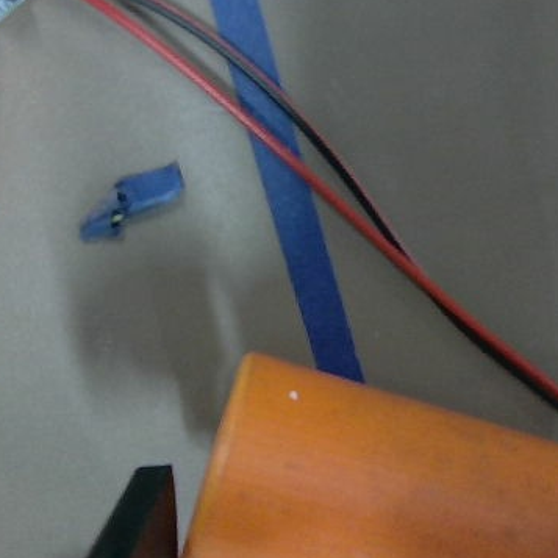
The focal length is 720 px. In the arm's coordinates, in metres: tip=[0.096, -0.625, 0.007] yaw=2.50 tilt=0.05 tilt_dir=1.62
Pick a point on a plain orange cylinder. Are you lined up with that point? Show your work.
Plain orange cylinder: pixel (393, 482)
Where the gripper would land: (390, 478)
Gap right in the picture ≈ -0.001 m
Gap up in the picture ≈ 0.013 m
Picture right, in the arm's axes = (cos(yaw), sin(yaw)) = (cos(2.50), sin(2.50)) = (-0.801, 0.598)
Picture up, in the arm's axes = (-sin(yaw), cos(yaw)) = (-0.598, -0.801)
Move = gap right · picture right + gap up · picture up = -0.001 · (-0.801, 0.598) + 0.013 · (-0.598, -0.801) = (-0.007, -0.011) m
New position = tip + move = (0.096, -0.625) + (-0.007, -0.011) = (0.089, -0.636) m
Length of the move = √((-0.007)² + (-0.011)²) = 0.013 m
Lined up (within 0.02 m)? 0.013 < 0.02, so yes
